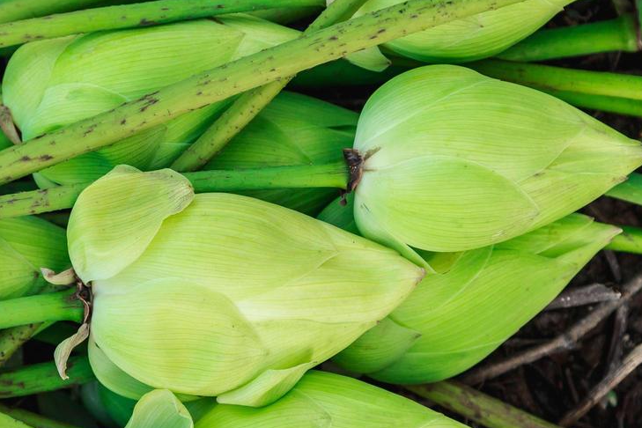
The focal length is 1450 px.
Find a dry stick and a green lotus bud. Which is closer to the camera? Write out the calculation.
Dry stick: at (568, 332), depth ≈ 45.7 cm
Green lotus bud: at (220, 288), depth ≈ 37.4 cm
Compare the depths: 37.4 < 45.7
Closer: green lotus bud
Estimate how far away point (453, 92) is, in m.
0.390
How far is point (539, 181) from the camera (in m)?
0.385
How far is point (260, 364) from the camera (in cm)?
38.2
